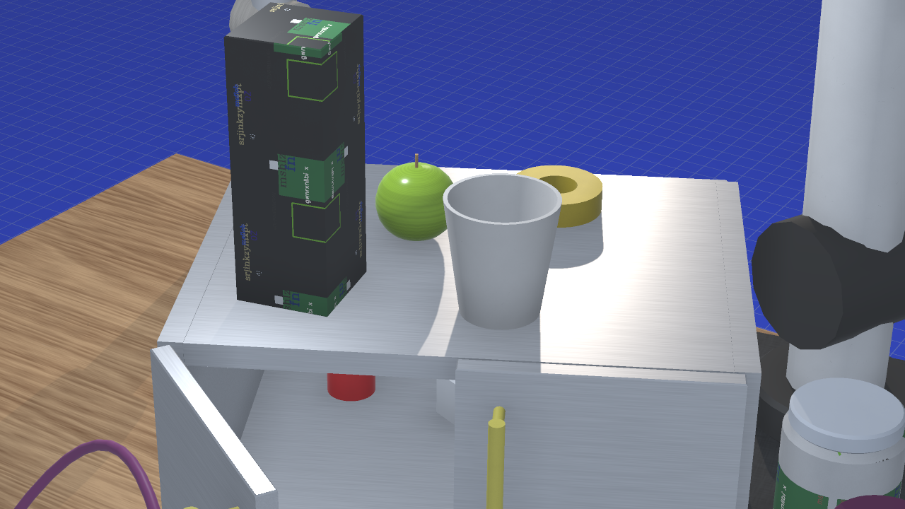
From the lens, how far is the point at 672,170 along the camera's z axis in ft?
13.136

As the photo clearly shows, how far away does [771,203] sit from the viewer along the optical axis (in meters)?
3.863

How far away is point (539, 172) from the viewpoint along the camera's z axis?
1.401 metres

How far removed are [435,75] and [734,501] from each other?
131.59 inches

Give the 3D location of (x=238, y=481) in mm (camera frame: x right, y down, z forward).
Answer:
(-125, 133, 1075)

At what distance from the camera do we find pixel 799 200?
12.720ft

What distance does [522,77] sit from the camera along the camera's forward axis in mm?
4480

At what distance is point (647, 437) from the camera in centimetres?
118.9

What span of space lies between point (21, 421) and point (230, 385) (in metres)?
0.212

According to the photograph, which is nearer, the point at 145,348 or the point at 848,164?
the point at 848,164

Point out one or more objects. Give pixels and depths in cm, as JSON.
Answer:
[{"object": "jar", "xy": [839, 445], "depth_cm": 127.6}, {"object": "box", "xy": [297, 156], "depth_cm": 118.8}]

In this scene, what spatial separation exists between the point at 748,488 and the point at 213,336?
0.369 m

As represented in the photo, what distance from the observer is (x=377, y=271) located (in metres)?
1.296

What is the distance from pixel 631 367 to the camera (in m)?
1.184

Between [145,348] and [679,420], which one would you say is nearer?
[679,420]

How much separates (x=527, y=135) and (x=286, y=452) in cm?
280.2

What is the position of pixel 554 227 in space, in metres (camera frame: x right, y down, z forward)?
(0.067, -0.017, 1.203)
